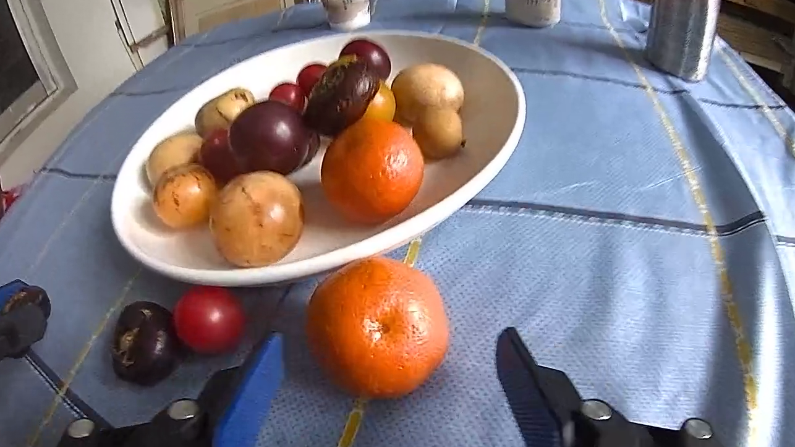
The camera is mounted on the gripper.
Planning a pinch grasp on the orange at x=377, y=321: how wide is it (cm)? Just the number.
4.3

